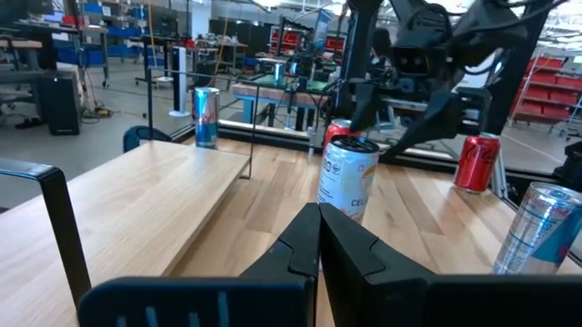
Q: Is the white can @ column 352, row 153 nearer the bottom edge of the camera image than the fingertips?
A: No
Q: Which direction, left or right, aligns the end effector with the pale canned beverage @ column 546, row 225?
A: Right
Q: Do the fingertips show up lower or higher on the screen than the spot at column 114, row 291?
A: Higher
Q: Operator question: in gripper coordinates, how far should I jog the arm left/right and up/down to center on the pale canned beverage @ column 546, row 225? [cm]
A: Right by 25.3 centimetres, down by 10.5 centimetres
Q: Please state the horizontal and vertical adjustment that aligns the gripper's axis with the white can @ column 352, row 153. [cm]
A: Right by 5.2 centimetres, down by 3.8 centimetres
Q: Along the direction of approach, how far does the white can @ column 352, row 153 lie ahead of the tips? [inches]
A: Roughly 8.0 inches
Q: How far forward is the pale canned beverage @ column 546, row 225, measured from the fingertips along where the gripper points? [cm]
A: Roughly 16.8 centimetres
